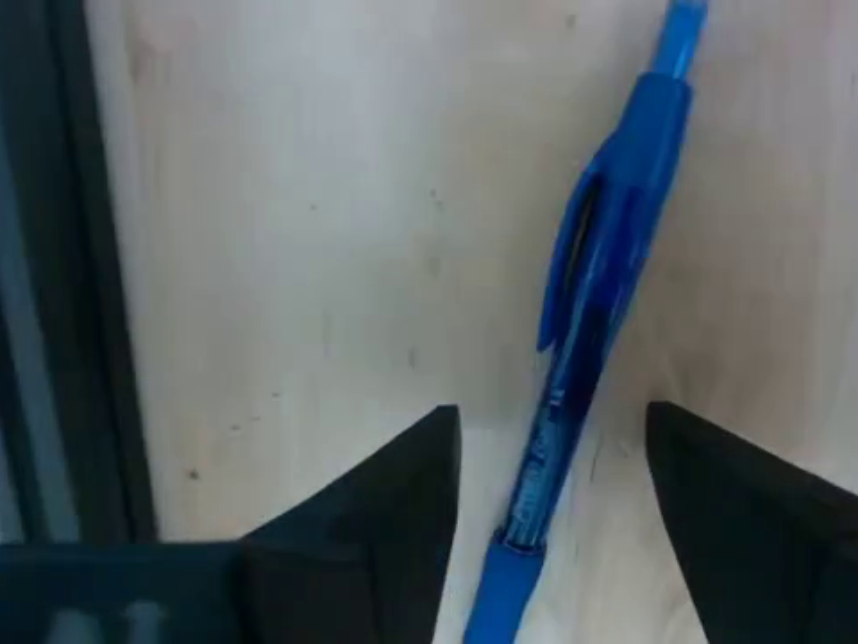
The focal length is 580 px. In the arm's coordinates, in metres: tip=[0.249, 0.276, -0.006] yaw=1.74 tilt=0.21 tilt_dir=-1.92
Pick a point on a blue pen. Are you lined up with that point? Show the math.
Blue pen: pixel (587, 349)
Where the gripper would land: (552, 428)
Error right in the picture: about 0.006 m
Error up in the picture: about 0.017 m
Picture right, in the arm's axes = (cos(yaw), sin(yaw)) = (cos(1.74), sin(1.74)) = (-0.168, 0.986)
Picture up, in the arm's axes = (-sin(yaw), cos(yaw)) = (-0.986, -0.168)
Move = error right * picture right + error up * picture up = 0.006 * (-0.168, 0.986) + 0.017 * (-0.986, -0.168) = (-0.018, 0.003) m
Target = tip + move = (0.249, 0.276) + (-0.018, 0.003) = (0.231, 0.279) m
Length of the move = sqrt((-0.018)^2 + 0.003^2) = 0.018 m
Lined up (within 0.02 m)? 0.018 < 0.02, so yes
